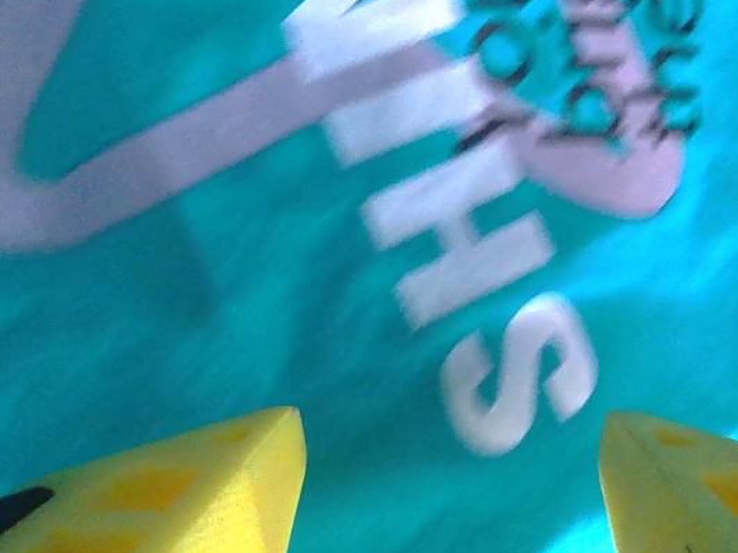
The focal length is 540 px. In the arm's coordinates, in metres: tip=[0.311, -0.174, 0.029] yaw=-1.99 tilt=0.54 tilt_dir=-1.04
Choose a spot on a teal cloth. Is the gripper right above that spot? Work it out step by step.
Teal cloth: at (731, 308)
Where the gripper would land: (428, 410)
Gap right in the picture ≈ 0.074 m
Gap up in the picture ≈ 0.018 m
Picture right, in the arm's axes = (cos(yaw), sin(yaw)) = (cos(-1.99), sin(-1.99)) = (-0.407, -0.913)
Picture up, in the arm's axes = (-sin(yaw), cos(yaw)) = (0.913, -0.407)
Move = gap right * picture right + gap up * picture up = 0.074 * (-0.407, -0.913) + 0.018 * (0.913, -0.407) = (-0.014, -0.075) m
Target = tip + move = (0.311, -0.174) + (-0.014, -0.075) = (0.297, -0.249) m
Distance to move = sqrt((-0.014)^2 + (-0.075)^2) = 0.076 m
Lined up (within 0.02 m)? 0.076 >= 0.02, so no
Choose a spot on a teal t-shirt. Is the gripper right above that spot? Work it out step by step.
Teal t-shirt: at (461, 183)
Where the gripper would land: (428, 410)
Gap right in the picture ≈ 0.007 m
Gap up in the picture ≈ 0.046 m
Picture right, in the arm's axes = (cos(yaw), sin(yaw)) = (cos(-1.99), sin(-1.99)) = (-0.407, -0.913)
Picture up, in the arm's axes = (-sin(yaw), cos(yaw)) = (0.913, -0.407)
Move = gap right * picture right + gap up * picture up = 0.007 * (-0.407, -0.913) + 0.046 * (0.913, -0.407) = (0.039, -0.025) m
Target = tip + move = (0.311, -0.174) + (0.039, -0.025) = (0.350, -0.199) m
Distance to move = sqrt(0.039^2 + (-0.025)^2) = 0.046 m
Lined up (within 0.02 m)? 0.046 >= 0.02, so no
